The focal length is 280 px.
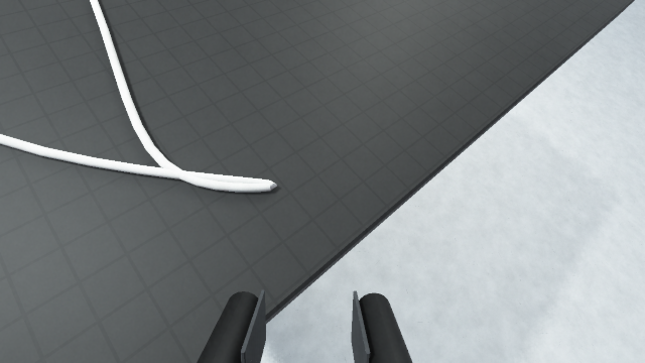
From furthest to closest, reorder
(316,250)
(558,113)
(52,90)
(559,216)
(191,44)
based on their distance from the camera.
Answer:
(558,113), (559,216), (191,44), (52,90), (316,250)

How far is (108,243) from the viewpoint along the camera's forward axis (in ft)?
0.458

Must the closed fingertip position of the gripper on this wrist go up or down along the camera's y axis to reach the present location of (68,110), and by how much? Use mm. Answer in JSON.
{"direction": "up", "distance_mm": 95}

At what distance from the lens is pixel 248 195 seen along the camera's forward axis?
0.163 meters

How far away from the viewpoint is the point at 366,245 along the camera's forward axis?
1082 mm

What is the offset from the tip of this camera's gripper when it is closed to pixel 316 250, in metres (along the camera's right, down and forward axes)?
(0.002, -0.014, 0.044)

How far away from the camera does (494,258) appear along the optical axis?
44.78 inches

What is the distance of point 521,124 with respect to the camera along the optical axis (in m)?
1.556

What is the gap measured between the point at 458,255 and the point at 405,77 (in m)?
1.069

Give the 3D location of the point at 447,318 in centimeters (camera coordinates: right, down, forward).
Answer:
(44.2, 48.1, 99.8)

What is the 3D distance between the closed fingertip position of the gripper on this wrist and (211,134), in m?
0.126

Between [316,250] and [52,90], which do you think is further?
[52,90]

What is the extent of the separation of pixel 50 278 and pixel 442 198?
1289mm

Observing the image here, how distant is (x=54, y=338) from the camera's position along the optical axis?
4.68 inches

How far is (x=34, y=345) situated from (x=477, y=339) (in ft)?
3.877

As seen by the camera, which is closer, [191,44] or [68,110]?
[68,110]

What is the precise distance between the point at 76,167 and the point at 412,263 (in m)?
1.084

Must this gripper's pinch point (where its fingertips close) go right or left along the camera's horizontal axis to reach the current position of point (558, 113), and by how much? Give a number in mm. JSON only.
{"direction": "right", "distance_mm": 1384}

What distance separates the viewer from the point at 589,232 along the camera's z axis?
127.2 cm

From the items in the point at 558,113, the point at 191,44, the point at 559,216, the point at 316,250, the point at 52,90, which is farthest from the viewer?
the point at 558,113

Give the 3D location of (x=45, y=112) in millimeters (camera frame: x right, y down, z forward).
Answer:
(-165, -41, 169)

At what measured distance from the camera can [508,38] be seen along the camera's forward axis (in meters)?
0.291

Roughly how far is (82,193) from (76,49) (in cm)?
11.6

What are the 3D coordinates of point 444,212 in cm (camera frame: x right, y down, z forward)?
(52.2, 13.1, 120.8)

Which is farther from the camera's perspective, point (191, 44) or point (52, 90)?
point (191, 44)

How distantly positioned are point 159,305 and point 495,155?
62.91 inches

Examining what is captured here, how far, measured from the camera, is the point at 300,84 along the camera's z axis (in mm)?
213
